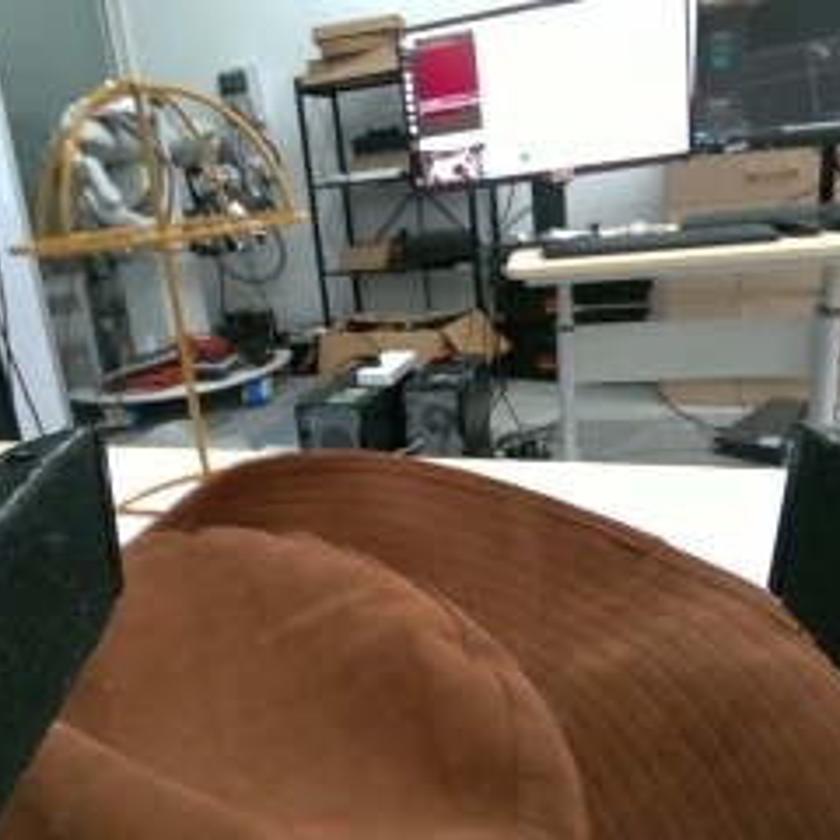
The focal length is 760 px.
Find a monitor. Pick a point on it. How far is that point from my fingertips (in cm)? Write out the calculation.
Where the fingertips would meet: at (424, 477), depth ≈ 11.2 cm
Monitor: at (547, 82), depth ≈ 164.6 cm
Ahead = object depth - fingertip depth = 164.6 - 11.2 = 153.4 cm
Right of the fingertips ≈ 39.4 cm
Down from the fingertips ≈ -74.5 cm
Total distance = √(ahead² + right² + down²) = √(153.4² + 39.4² + (-74.5)²) = 175.0 cm
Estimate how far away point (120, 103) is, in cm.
296.2
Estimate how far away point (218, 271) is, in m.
3.593
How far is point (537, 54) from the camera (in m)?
1.638
